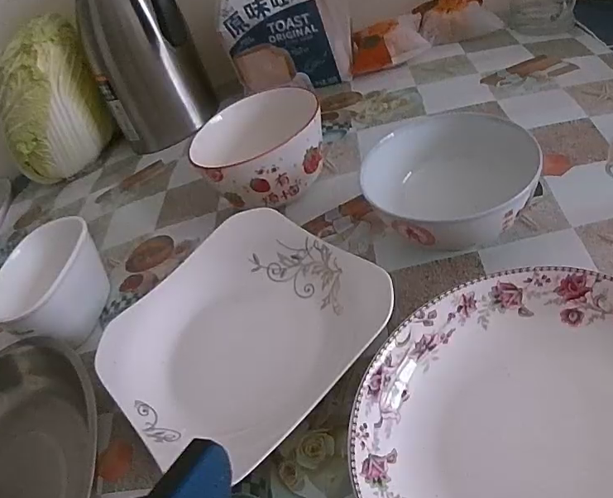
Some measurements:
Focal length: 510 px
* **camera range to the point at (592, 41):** 0.480 meters
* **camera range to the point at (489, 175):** 0.318 meters
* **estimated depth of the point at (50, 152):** 0.585 meters
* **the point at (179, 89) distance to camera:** 0.573 meters
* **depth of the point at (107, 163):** 0.640 meters
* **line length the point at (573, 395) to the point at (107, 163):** 0.611 meters
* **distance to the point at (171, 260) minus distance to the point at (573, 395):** 0.204 meters
